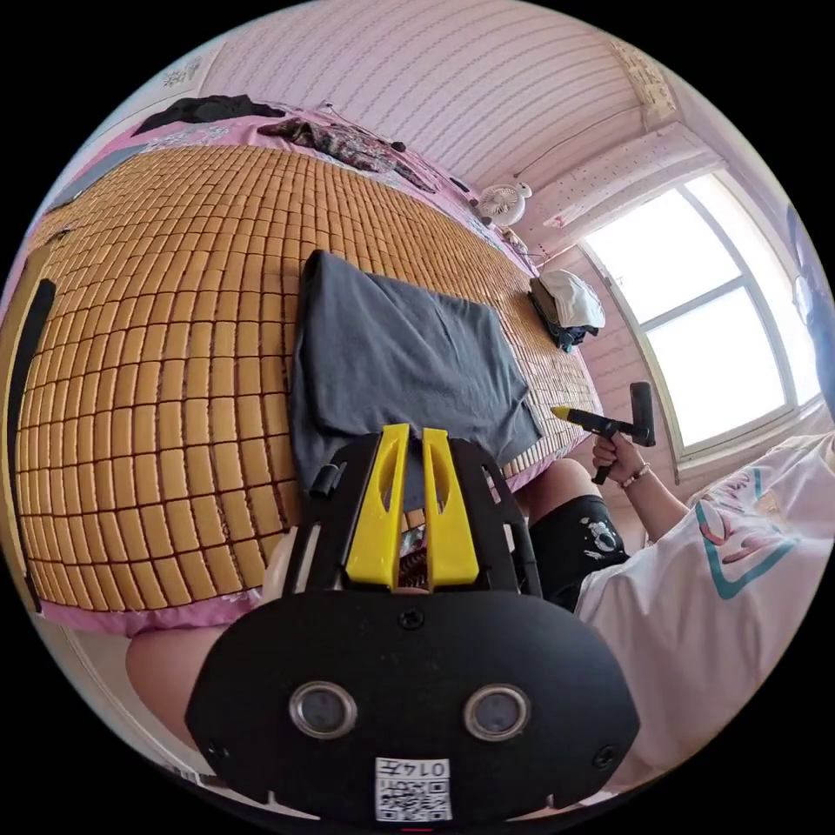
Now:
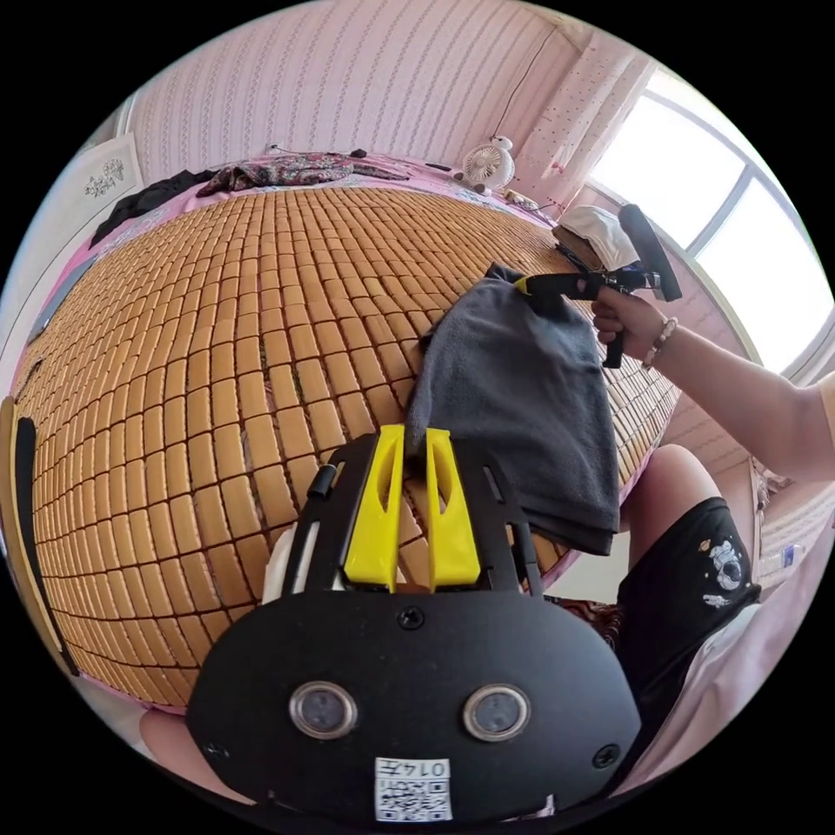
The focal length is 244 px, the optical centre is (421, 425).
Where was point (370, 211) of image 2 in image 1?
[405, 222]
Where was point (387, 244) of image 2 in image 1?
[415, 260]
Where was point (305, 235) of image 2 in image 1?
[361, 227]
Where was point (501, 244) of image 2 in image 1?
[488, 282]
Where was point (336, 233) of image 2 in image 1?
[382, 235]
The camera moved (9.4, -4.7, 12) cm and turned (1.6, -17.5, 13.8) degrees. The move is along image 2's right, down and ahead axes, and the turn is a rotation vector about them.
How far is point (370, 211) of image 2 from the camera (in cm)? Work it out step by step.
Match in image 1: (405, 222)
Lens distortion: too large to triangulate
Depth ≈ 36.7 cm
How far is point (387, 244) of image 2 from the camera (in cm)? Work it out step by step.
Match in image 1: (415, 260)
Lens distortion: too large to triangulate
Depth ≈ 31.7 cm
